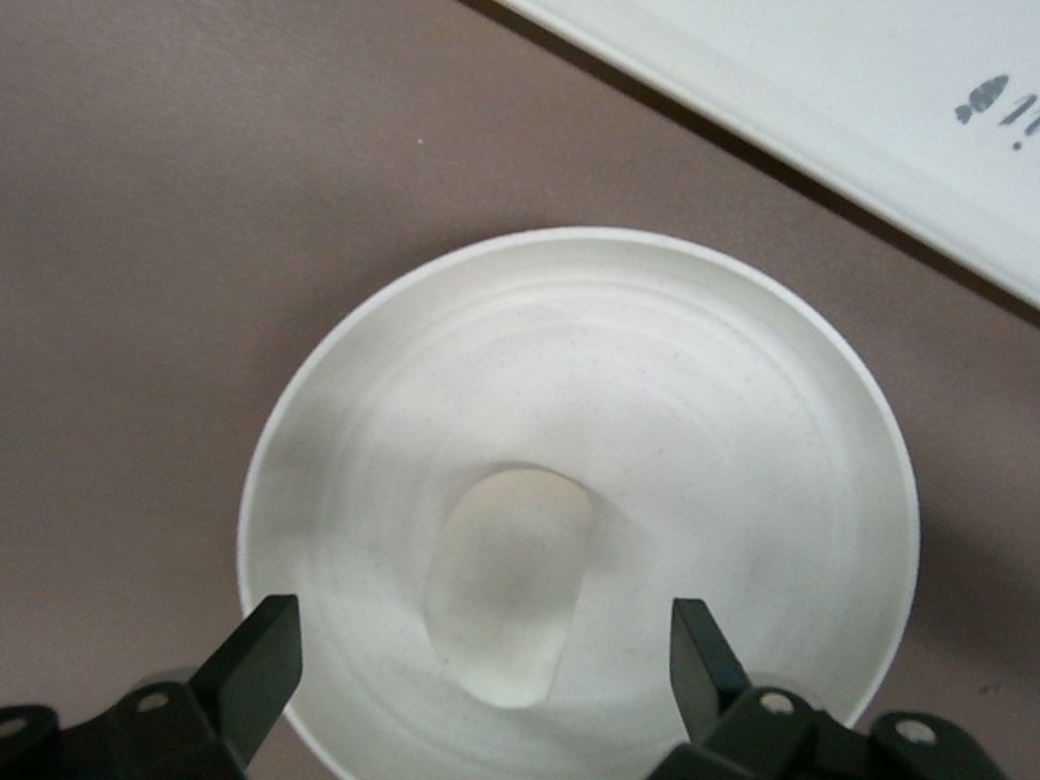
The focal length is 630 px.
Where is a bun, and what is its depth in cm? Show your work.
Position in the image: (507, 582)
Edges: (469, 691), (538, 469)
Size in the image = √((538 − 469)² + (691 − 469)²) = 232 px
True size ≈ 6.9 cm
Distance = focal length × true size ÷ size in the image = 630 × 6.9 ÷ 232 = 18.7 cm
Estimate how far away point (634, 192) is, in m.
0.184
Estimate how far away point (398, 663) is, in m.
0.204
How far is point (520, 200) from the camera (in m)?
0.184
